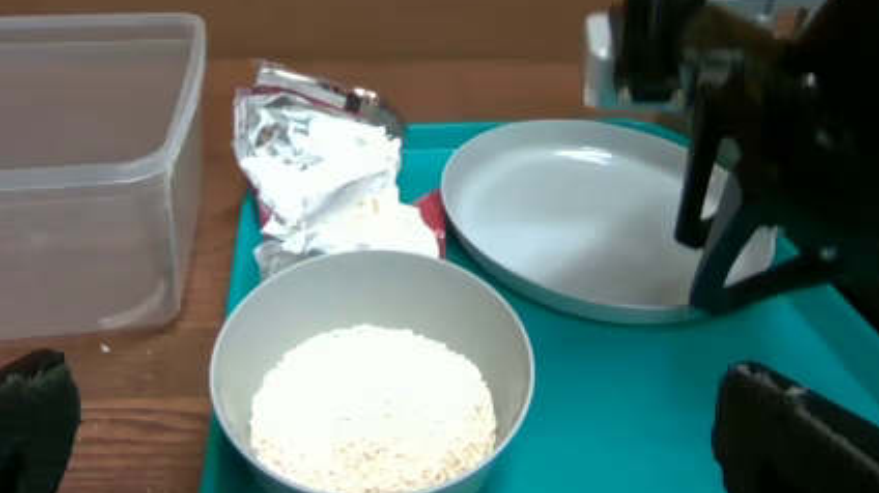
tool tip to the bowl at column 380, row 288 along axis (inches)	6.8
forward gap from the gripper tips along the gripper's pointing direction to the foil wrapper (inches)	11.2
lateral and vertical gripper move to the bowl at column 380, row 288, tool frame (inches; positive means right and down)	(-0.3, 4.6)
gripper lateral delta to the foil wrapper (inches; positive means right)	-1.8
